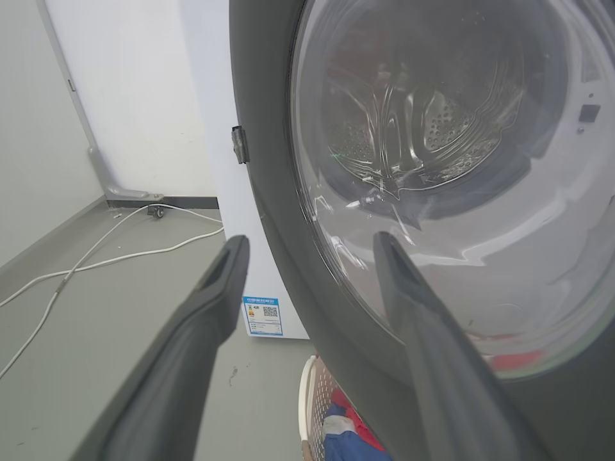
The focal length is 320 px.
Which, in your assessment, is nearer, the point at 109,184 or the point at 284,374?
the point at 284,374

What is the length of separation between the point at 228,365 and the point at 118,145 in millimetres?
900

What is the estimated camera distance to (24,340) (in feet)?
2.444

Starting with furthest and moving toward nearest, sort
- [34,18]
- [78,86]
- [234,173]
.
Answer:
[78,86] → [34,18] → [234,173]

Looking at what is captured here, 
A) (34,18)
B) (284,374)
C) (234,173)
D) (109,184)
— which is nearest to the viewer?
(234,173)

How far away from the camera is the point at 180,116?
1.028m

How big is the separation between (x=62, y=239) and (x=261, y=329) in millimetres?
816

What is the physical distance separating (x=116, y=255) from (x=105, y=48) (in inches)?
24.72

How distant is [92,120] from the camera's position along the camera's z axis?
108.1 centimetres

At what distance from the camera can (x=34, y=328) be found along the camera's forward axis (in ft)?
2.542

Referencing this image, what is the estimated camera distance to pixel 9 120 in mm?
832

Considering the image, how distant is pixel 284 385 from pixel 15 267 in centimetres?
85.0

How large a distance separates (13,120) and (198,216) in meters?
0.573

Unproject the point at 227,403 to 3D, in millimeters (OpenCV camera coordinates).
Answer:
(-146, 317, 588)

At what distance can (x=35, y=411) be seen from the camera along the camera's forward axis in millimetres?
601

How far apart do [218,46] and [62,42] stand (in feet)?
3.054

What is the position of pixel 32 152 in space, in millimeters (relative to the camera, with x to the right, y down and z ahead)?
(-787, -223, 907)

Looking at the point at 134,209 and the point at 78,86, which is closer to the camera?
the point at 78,86

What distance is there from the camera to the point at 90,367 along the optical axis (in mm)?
676

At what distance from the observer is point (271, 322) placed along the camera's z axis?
2.082 feet

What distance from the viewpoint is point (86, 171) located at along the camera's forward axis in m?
1.112

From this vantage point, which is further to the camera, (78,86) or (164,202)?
(164,202)

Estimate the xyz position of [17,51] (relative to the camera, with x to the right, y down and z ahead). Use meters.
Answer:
(-0.781, -0.482, 0.828)
